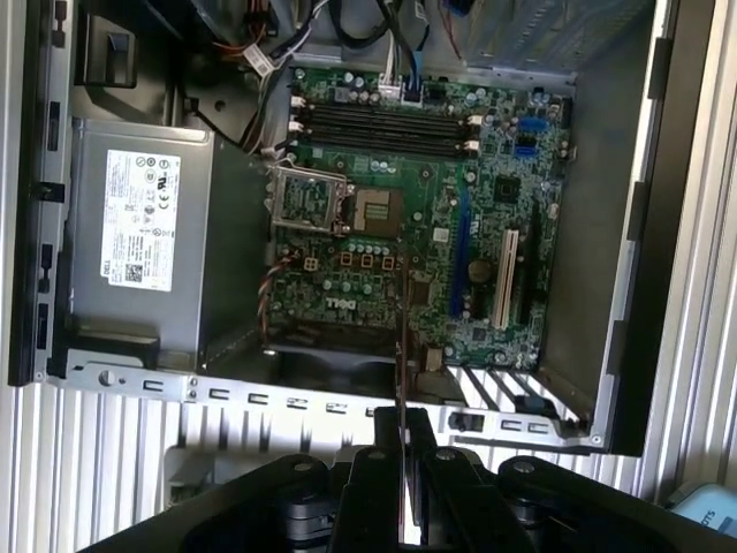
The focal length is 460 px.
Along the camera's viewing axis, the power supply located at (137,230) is 26.3 centimeters out.
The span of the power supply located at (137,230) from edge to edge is 14.6 centimeters.
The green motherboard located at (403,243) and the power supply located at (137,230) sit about 21.6 centimeters from each other.
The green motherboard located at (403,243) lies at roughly 40.2 centimeters from the camera.
